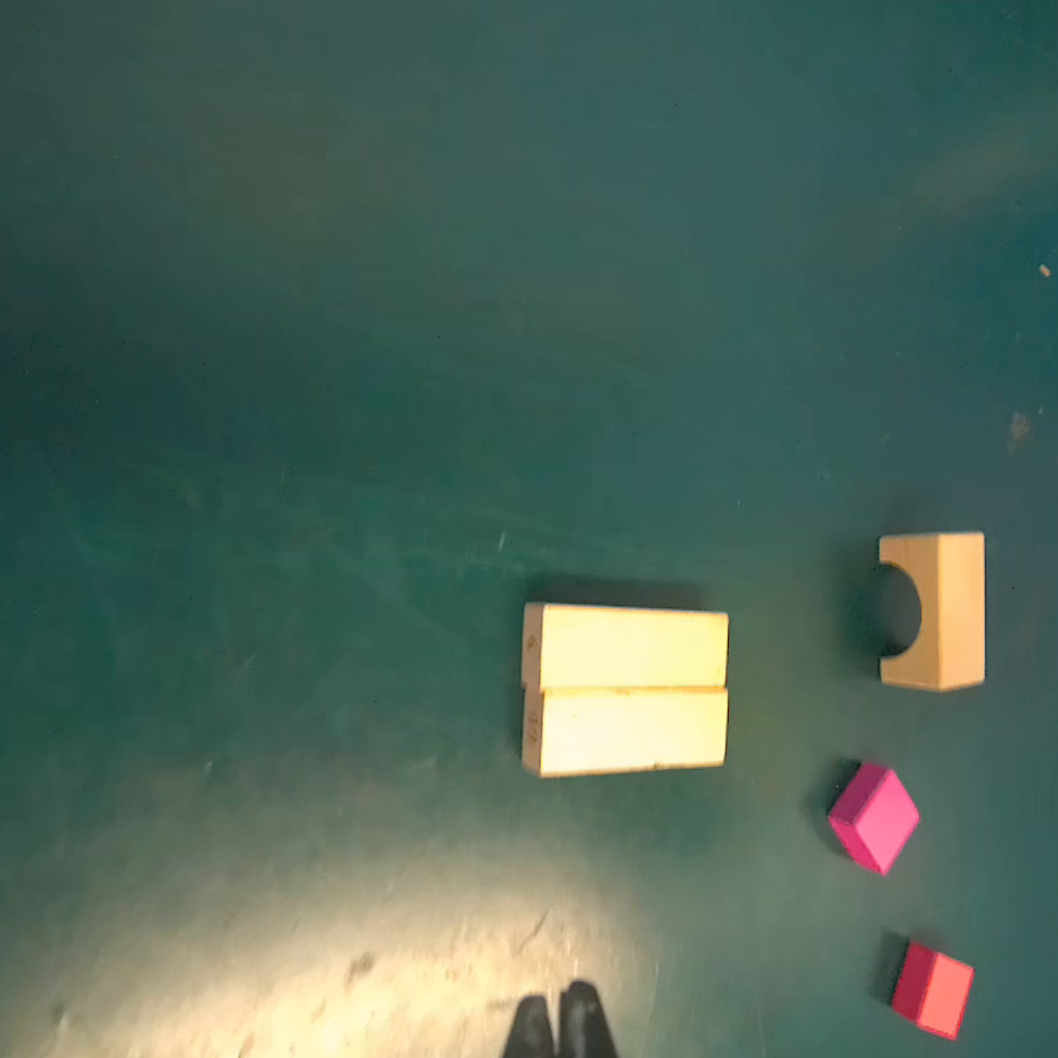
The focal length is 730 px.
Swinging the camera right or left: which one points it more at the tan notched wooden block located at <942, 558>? right
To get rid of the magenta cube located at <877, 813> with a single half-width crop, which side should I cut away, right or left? right
